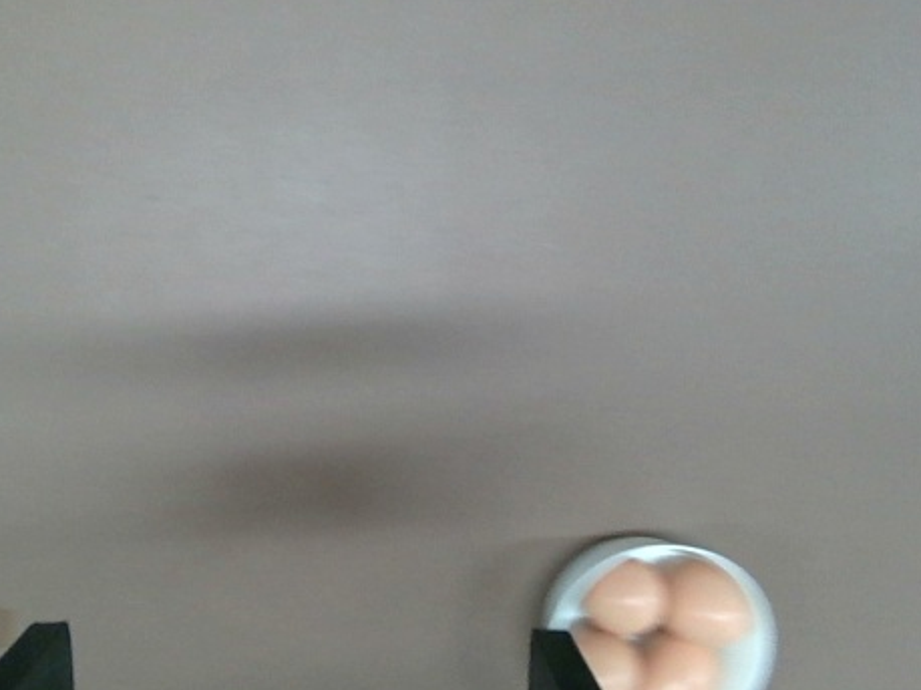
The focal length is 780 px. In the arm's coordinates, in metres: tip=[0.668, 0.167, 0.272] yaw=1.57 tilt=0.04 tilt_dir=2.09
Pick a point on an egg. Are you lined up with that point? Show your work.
Egg: at (708, 614)
Where the gripper would land: (318, 421)
Offset right in the image ~ 0.204 m
Offset up in the image ~ -0.099 m
Image right, in the arm's axes = (cos(yaw), sin(yaw)) = (cos(1.57), sin(1.57)) = (0.001, 1.000)
Image up, in the arm's axes = (-sin(yaw), cos(yaw)) = (-1.000, 0.001)
Move = offset right * image right + offset up * image up = 0.204 * (0.001, 1.000) + (-0.099) * (-1.000, 0.001) = (0.099, 0.204) m
Goal = tip + move = (0.668, 0.167) + (0.099, 0.204) = (0.767, 0.371) m
Length of the move = sqrt(0.099**2 + 0.204**2) = 0.227 m
Lined up (within 0.02 m)? 0.227 >= 0.02, so no
